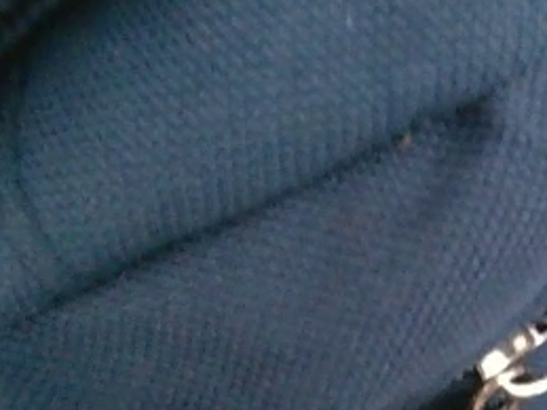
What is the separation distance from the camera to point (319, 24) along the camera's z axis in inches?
2.24

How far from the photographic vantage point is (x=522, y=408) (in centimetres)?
9.0

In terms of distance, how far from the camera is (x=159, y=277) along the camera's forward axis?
2.55 inches

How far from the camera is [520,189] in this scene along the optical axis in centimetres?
6.1

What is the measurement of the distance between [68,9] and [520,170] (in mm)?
35

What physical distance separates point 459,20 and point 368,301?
0.02 metres

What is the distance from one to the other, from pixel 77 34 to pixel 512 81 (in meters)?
0.03

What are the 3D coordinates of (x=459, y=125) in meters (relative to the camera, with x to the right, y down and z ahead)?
(0.014, -0.006, 0.060)

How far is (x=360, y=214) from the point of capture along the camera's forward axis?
0.06 metres

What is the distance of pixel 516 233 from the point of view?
63mm

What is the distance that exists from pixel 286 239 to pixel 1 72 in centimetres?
2.4

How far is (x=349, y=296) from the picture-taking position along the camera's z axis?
0.212 ft

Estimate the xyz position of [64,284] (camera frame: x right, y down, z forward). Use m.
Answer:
(-0.015, 0.006, 0.065)

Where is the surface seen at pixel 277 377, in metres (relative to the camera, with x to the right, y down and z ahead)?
(0.000, 0.014, 0.066)

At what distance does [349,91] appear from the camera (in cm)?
5.8

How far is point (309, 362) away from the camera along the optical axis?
6.6 centimetres

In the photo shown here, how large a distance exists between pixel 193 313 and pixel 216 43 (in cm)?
2.0
